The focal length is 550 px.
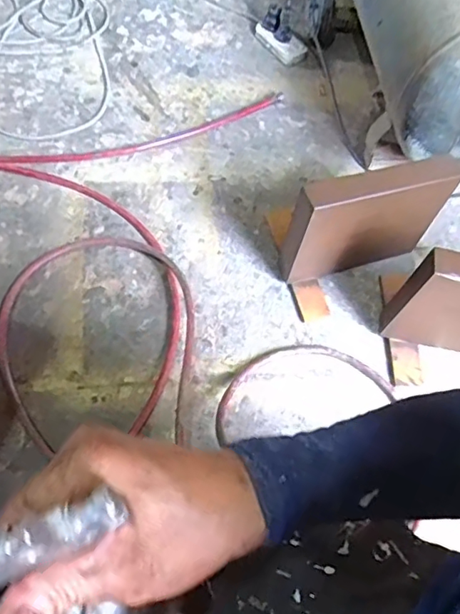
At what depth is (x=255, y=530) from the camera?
25.6cm

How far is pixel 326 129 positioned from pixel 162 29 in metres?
0.419

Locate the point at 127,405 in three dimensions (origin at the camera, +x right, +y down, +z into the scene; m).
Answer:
(-0.157, 0.153, 0.836)

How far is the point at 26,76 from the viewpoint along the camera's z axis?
1151 millimetres

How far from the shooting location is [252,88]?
1165mm

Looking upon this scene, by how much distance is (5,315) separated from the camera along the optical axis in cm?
88.3

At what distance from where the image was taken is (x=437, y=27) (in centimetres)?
86.4

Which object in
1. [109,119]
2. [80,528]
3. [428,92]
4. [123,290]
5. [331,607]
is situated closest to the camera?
[80,528]

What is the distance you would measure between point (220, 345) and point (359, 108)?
1.962ft

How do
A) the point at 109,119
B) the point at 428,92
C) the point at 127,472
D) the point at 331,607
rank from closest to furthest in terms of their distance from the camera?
the point at 127,472, the point at 331,607, the point at 428,92, the point at 109,119

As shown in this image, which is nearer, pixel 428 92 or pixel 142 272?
pixel 428 92

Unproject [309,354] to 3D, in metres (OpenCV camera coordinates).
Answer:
(0.127, 0.079, 0.879)

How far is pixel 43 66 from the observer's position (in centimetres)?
116.7

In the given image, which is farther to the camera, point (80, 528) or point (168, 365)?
point (168, 365)

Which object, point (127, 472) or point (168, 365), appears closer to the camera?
point (127, 472)

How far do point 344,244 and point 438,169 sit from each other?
0.174 m

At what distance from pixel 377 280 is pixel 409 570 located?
0.562 metres

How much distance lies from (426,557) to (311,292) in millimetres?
524

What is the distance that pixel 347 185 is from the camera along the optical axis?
80.5 cm

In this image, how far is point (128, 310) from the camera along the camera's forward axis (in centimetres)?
90.9

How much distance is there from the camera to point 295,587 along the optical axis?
48.4 centimetres

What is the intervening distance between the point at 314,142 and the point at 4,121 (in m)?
0.595

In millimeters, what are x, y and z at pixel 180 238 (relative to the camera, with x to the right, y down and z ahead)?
(-86, -116, 988)
